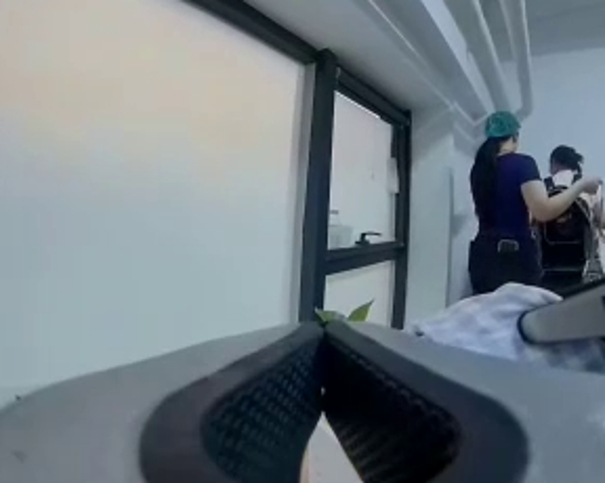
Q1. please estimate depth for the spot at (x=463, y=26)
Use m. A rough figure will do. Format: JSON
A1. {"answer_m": 1.09}

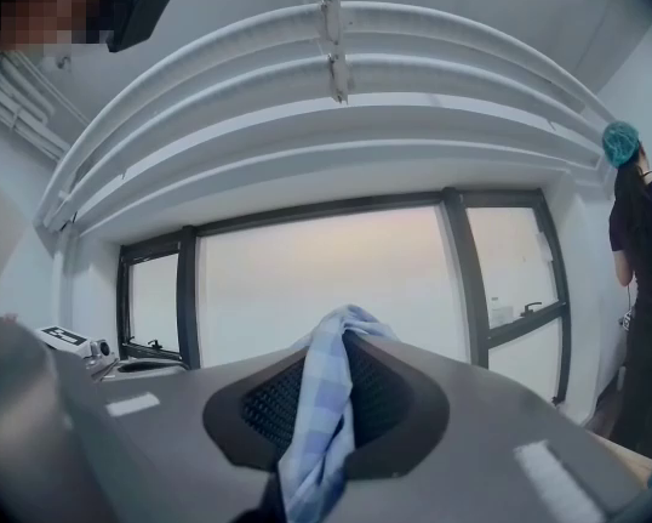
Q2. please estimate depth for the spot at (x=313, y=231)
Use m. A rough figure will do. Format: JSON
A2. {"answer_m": 1.04}

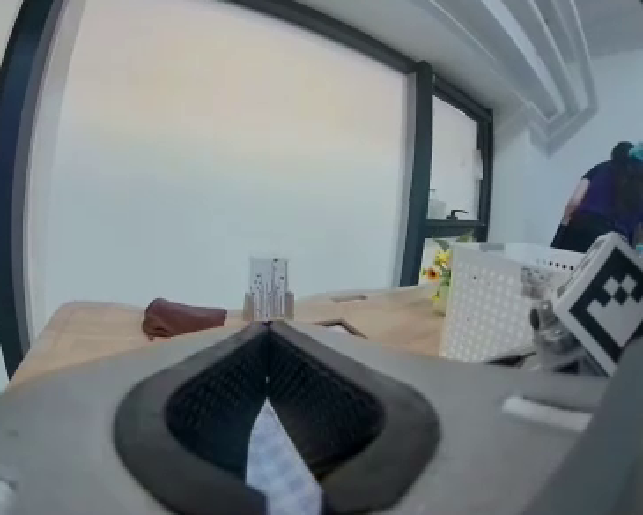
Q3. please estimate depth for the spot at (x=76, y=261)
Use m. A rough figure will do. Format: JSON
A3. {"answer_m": 0.61}

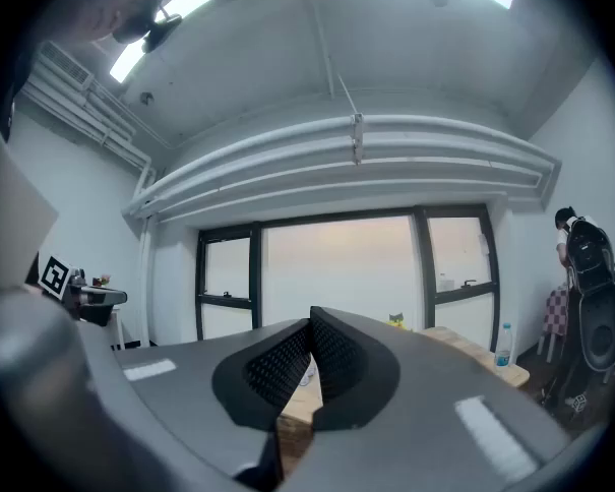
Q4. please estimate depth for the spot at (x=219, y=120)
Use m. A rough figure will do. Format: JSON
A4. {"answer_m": 1.49}

